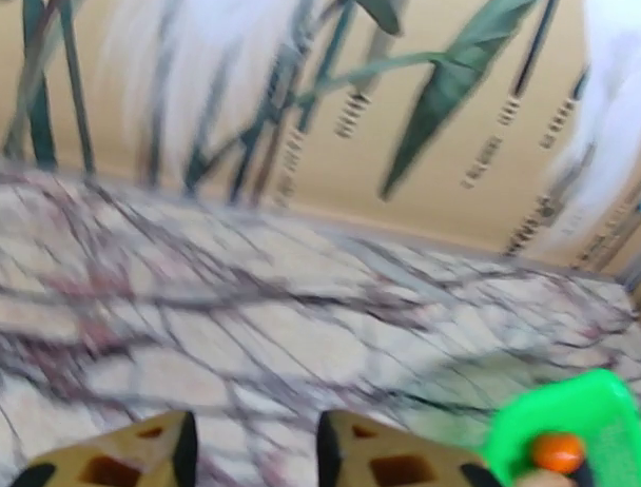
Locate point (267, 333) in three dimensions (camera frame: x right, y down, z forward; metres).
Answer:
(-0.048, 0.082, 0.398)

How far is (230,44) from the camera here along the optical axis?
382 mm

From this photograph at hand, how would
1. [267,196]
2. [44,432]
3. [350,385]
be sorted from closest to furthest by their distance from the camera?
1. [44,432]
2. [350,385]
3. [267,196]

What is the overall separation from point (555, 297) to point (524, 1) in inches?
16.98

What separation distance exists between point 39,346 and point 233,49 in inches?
12.73

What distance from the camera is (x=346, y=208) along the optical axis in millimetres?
559

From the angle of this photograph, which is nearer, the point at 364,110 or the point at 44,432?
the point at 44,432

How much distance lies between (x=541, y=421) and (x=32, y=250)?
21.20 inches

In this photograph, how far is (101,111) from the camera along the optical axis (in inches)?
16.53

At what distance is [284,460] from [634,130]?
2.082 feet

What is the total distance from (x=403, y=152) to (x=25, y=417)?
471 millimetres

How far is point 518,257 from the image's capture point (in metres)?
0.629

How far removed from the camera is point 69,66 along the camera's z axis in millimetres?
372

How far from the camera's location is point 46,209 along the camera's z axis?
39.8 centimetres

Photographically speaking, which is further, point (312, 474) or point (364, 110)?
point (364, 110)

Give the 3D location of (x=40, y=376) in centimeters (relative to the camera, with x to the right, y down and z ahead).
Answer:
(-22.0, 11.2, 28.9)

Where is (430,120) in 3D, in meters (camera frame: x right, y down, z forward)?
(0.126, -0.135, 0.474)

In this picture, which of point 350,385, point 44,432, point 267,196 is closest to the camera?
point 44,432

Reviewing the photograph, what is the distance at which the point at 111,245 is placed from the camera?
401 millimetres

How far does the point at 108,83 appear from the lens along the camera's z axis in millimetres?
396

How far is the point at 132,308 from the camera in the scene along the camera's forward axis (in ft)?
1.200

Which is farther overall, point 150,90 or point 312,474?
point 150,90

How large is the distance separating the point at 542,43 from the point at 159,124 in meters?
0.439
